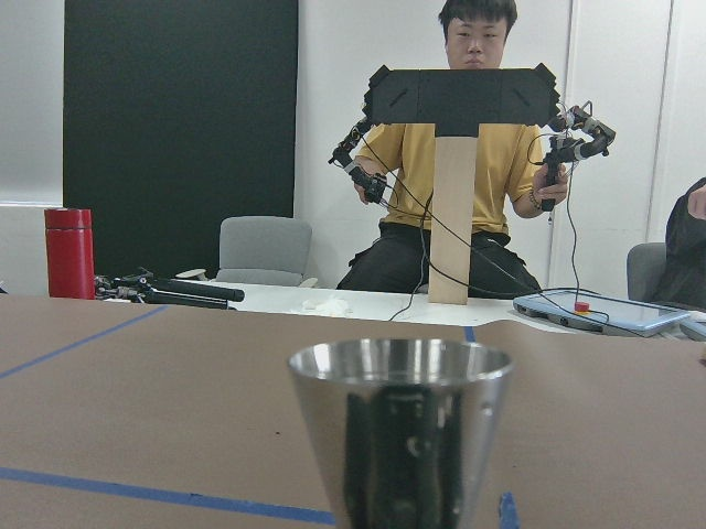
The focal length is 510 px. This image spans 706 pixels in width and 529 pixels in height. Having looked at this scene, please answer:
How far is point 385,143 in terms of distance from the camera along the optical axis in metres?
1.73

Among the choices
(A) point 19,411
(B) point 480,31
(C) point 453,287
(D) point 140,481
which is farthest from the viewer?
(B) point 480,31

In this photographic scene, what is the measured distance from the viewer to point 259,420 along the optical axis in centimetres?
36.8

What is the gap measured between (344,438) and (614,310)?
3.427 ft

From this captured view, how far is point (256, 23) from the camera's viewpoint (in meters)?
2.34

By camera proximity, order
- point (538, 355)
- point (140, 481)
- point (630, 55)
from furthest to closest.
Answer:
point (630, 55) > point (538, 355) > point (140, 481)

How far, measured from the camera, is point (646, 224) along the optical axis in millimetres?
2377

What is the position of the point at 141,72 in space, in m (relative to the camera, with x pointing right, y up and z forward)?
(-0.993, 0.917, 2.402)

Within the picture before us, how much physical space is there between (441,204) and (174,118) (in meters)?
1.70

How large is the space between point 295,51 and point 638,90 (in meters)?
1.56

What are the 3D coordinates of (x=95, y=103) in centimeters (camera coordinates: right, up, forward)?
(-123.2, 78.5, 244.3)

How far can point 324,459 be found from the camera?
8.20 inches

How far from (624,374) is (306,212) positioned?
2.17m

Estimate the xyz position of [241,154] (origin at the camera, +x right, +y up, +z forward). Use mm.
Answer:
(-534, 534, 2433)

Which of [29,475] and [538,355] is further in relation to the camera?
[538,355]

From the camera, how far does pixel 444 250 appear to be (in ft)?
4.03

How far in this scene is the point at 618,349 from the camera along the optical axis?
56.2cm

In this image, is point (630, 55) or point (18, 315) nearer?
point (18, 315)

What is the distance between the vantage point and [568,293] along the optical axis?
4.085ft

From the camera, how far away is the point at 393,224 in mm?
1691

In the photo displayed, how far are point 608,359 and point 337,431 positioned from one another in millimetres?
422

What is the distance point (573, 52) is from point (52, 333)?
2.42m

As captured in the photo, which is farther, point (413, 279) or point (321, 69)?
point (321, 69)
